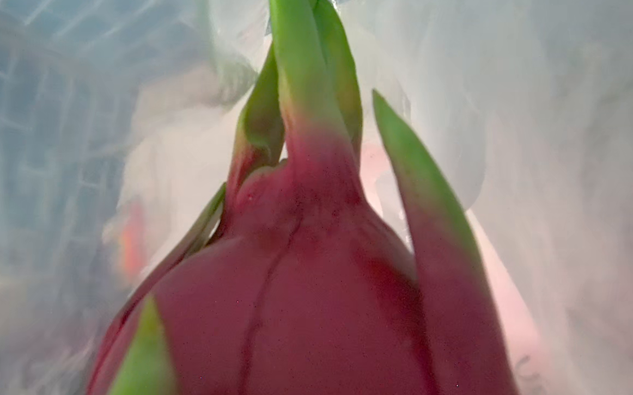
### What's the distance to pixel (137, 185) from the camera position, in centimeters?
approximately 58.1 cm

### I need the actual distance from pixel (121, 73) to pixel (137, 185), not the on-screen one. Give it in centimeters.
approximately 22.2 cm

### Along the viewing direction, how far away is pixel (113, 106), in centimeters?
approximately 67.2 cm

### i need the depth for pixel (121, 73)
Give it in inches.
approximately 25.7 in

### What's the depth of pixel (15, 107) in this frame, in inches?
approximately 21.5 in

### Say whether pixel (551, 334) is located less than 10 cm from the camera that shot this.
no

